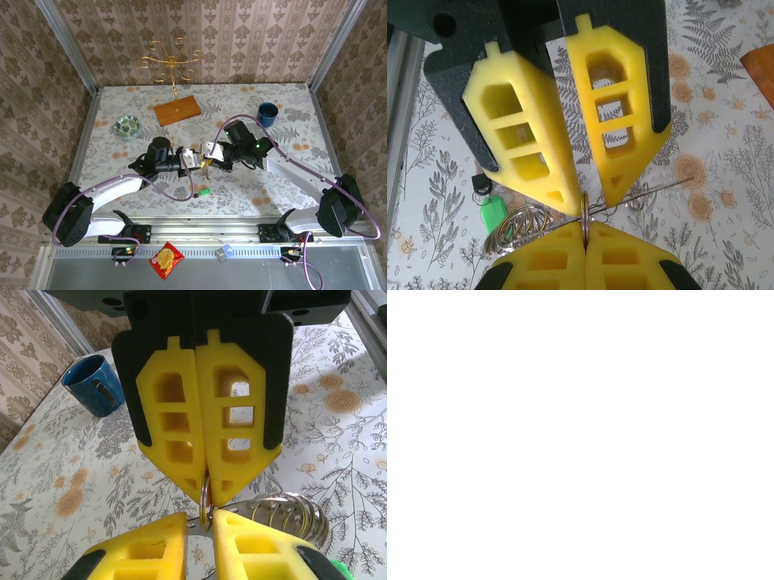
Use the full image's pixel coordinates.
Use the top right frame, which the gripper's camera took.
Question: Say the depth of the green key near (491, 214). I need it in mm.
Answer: 226

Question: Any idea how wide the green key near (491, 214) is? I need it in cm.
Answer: 2.5

